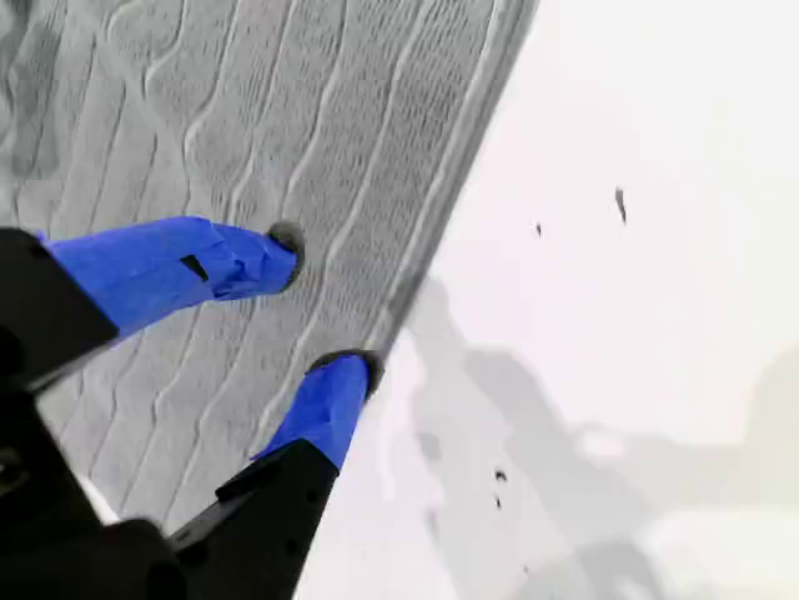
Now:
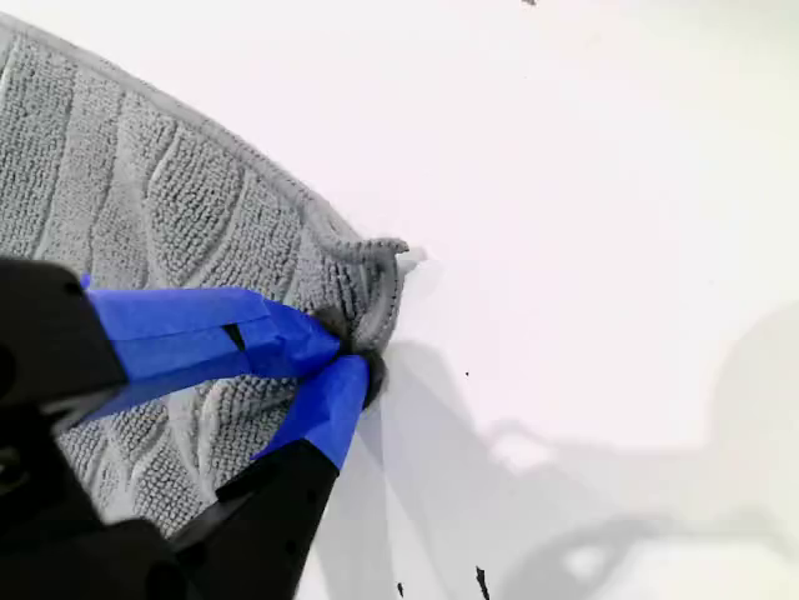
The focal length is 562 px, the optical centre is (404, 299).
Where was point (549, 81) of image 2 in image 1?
out of view
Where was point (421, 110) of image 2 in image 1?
out of view
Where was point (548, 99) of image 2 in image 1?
out of view
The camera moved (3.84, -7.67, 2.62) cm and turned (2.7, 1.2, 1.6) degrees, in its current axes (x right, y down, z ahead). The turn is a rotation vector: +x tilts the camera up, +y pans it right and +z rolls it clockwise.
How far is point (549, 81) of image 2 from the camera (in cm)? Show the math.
Match in image 1: out of view, so can't triangulate
Depth by eye ~ 13.2 cm
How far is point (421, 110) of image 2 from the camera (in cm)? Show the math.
Match in image 1: out of view, so can't triangulate
Depth by eye ~ 14.4 cm
